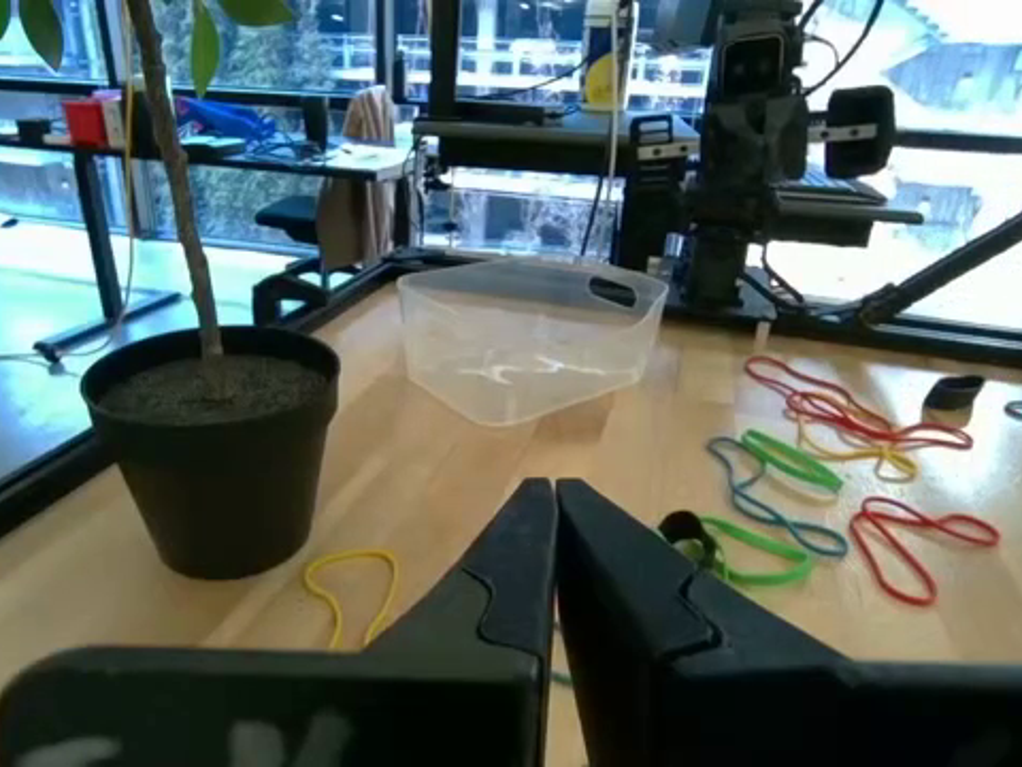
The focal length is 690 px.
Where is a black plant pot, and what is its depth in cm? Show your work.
Location: (222, 478)
Edges: (111, 452), (322, 452)
Apparent size = 322 − 111 = 211 px
Real size ≈ 9.4 cm
Depth = focal length × real size ÷ apparent size = 690 × 9.4 ÷ 211 = 30.7 cm
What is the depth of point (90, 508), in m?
0.39
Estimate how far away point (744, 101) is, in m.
0.53
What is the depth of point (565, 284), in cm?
66.9
